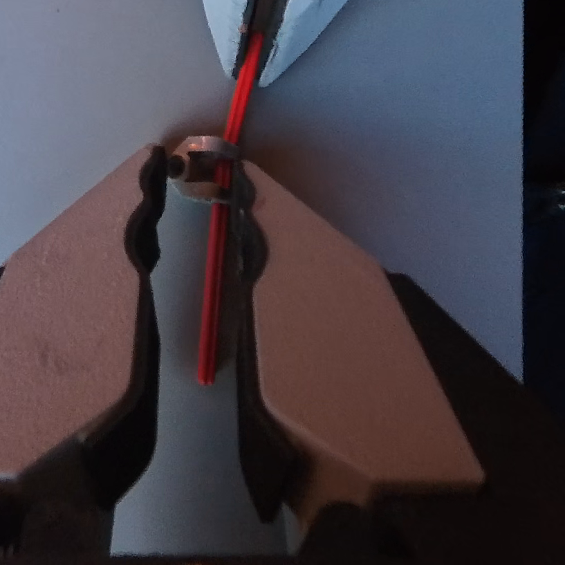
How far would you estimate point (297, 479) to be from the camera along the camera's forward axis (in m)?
0.075

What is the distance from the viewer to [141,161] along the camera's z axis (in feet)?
0.391

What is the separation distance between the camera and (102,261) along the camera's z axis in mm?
93

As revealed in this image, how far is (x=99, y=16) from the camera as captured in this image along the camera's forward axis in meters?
0.141

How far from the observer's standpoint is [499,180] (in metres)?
0.175

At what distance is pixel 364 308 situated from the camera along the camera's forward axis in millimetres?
91

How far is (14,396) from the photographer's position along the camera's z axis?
71 mm
